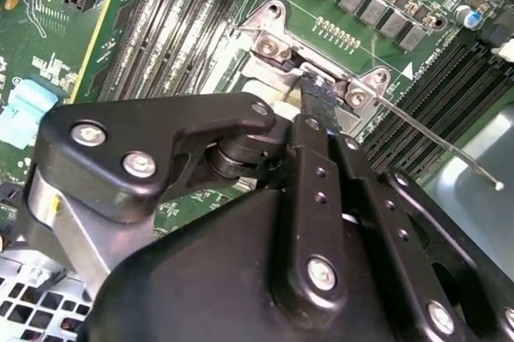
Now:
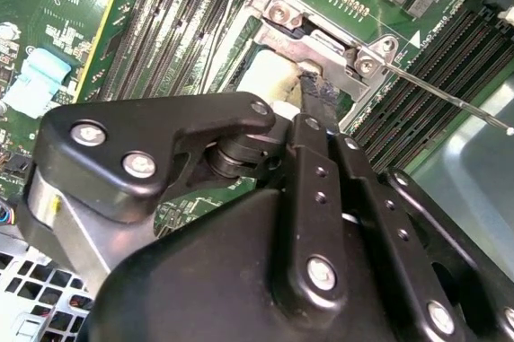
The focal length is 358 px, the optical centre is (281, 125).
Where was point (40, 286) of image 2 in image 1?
[31, 309]
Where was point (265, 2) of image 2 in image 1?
[253, 35]
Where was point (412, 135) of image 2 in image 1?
[406, 165]
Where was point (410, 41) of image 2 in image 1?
[402, 73]
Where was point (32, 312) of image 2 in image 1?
[22, 337]
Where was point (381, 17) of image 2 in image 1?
[372, 49]
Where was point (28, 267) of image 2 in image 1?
[19, 289]
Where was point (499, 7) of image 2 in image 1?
[491, 44]
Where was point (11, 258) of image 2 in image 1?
[2, 280]
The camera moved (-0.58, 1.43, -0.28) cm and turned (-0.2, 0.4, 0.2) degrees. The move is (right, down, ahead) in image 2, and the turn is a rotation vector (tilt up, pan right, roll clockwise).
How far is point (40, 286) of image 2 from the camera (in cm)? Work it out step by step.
Same point in image 1: (31, 309)
Lens distortion: small
Corrected for the turn = (31, 309) rotated by (0.2, -0.4, -0.2) degrees = (28, 309)
Parallax in y = 309 - 286 = 23 px
Pixels from centre = 309 - 125 = 184 px
Depth = (focal length * move down - pixels from centre * move ahead) / parallax = (358 * 1.43 - 184 * (-0.28)) / 23 = (511.94 - (-51.52)) / 23 = 563.46 / 23 = 24.5 cm
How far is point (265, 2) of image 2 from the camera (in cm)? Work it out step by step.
Same point in image 1: (253, 35)
Lens distortion: small
Corrected for the turn = (253, 35) rotated by (0.2, -0.4, -0.2) degrees = (250, 34)
Parallax in y = 34 - 2 = 32 px
Pixels from centre = 34 - 125 = -91 px
Depth = (focal length * move down - pixels from centre * move ahead) / parallax = (358 * 1.43 - (-91) * (-0.28)) / 32 = (511.94 - 25.48) / 32 = 486.46 / 32 = 15.2 cm
